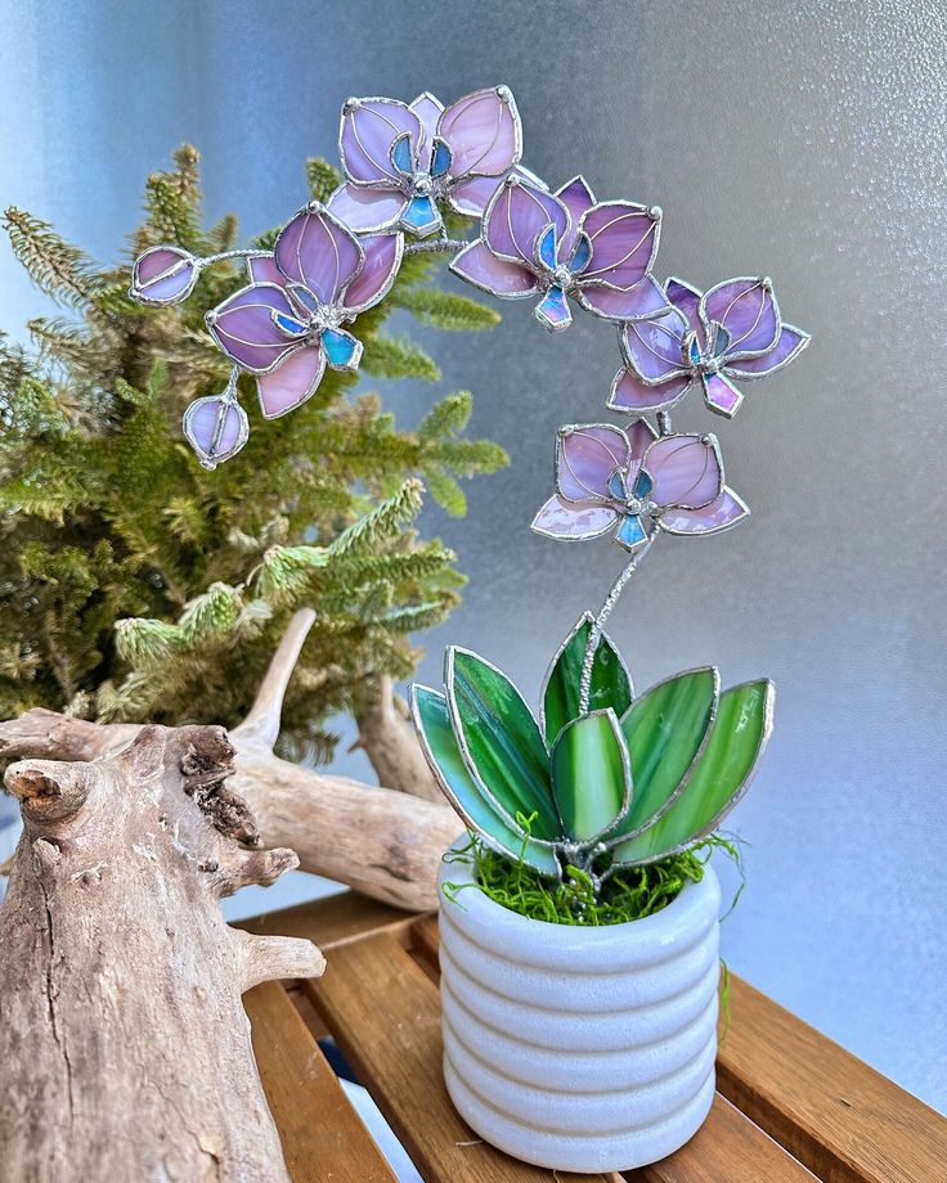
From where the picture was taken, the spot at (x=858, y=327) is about 837 mm away.
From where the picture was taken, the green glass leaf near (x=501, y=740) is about 583 mm away.
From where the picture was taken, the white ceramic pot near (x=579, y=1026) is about 515 mm away.
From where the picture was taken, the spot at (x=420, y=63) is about 863 mm away.
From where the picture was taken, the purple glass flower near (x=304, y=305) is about 497 mm away.
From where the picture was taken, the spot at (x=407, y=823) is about 724 mm away.
